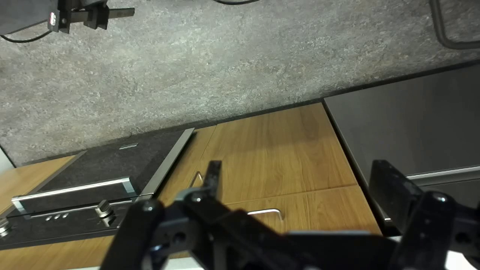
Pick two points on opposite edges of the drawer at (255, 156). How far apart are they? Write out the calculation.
Real size: about 43.1 cm
Edges: (200, 166), (339, 143)
Size in pixels = sqrt((339 - 200)^2 + (166 - 143)^2) = 141 px
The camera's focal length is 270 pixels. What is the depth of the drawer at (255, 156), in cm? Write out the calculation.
Distance from the camera = focal length * real size / size in pixels = 270 * 43.1 / 141 = 82.5 cm
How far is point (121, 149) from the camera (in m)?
1.184
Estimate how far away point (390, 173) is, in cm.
13.8
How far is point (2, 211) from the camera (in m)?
1.009
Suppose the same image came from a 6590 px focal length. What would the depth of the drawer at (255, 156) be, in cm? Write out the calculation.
Distance from the camera = focal length * real size / size in pixels = 6590 * 43.1 / 141 = 2014.4 cm
